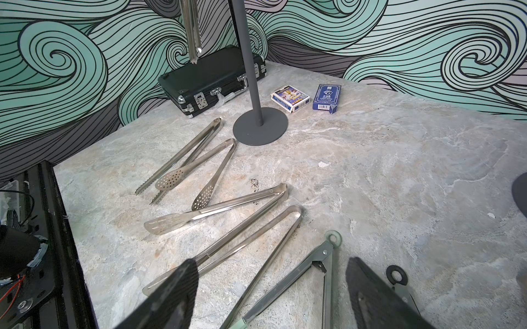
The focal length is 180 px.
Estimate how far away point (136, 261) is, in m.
0.31
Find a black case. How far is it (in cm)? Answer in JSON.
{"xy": [191, 85], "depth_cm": 54.1}
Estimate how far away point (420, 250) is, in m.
0.26
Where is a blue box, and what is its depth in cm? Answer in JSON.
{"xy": [326, 97], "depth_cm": 49.8}
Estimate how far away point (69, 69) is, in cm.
48.0
